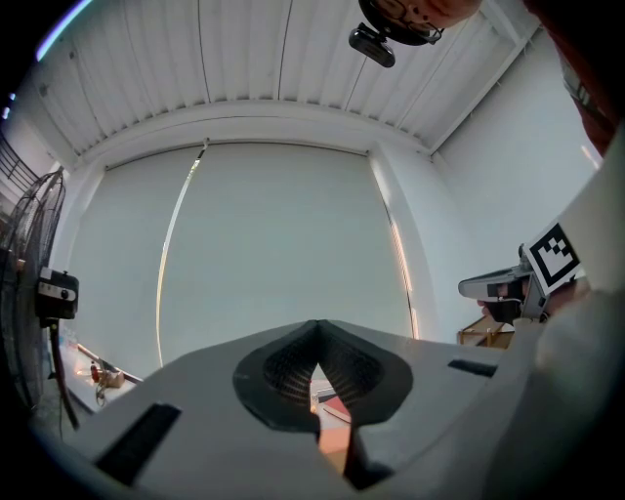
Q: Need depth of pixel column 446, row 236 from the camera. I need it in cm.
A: Pixel column 446, row 236 sits about 106.3 cm away.
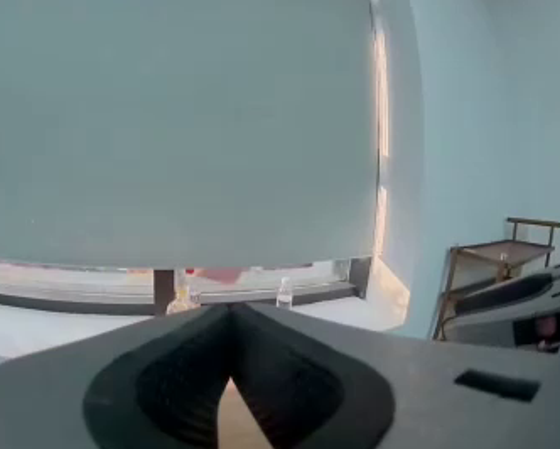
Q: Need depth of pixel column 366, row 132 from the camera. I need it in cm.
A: Pixel column 366, row 132 sits about 107.4 cm away.
